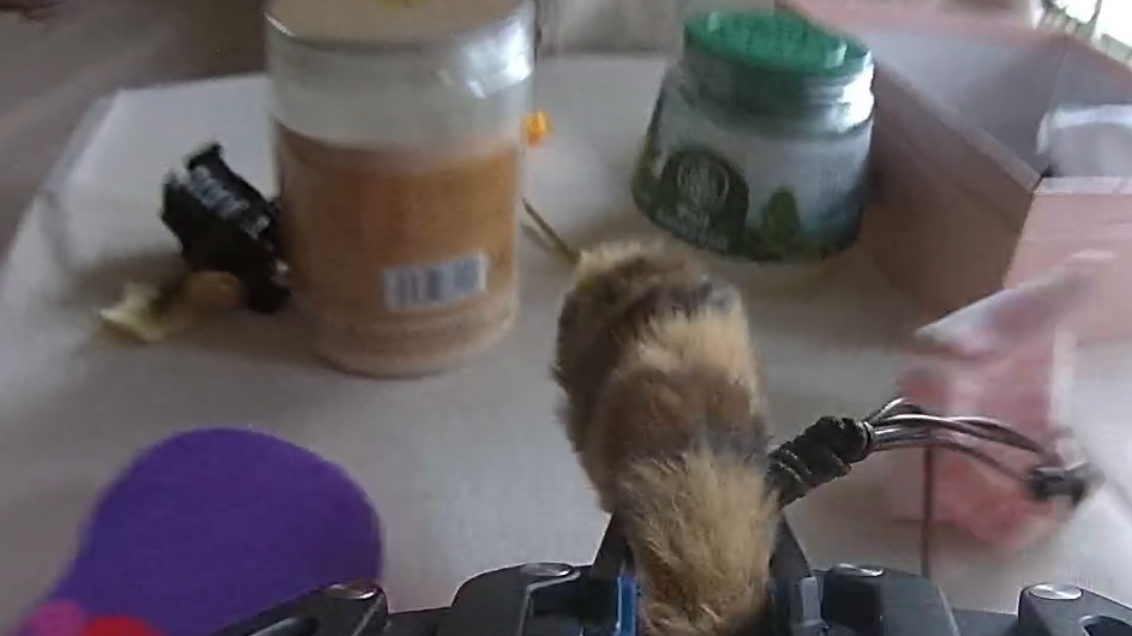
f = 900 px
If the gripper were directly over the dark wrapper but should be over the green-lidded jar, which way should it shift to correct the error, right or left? Right
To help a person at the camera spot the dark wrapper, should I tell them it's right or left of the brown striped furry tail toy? Left
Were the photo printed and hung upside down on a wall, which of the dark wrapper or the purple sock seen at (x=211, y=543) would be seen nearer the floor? The dark wrapper
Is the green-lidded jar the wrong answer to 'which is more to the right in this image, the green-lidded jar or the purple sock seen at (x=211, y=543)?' No
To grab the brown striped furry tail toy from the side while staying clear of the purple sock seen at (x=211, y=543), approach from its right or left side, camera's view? Right
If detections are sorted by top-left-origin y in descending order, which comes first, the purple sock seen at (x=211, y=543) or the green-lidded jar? The purple sock
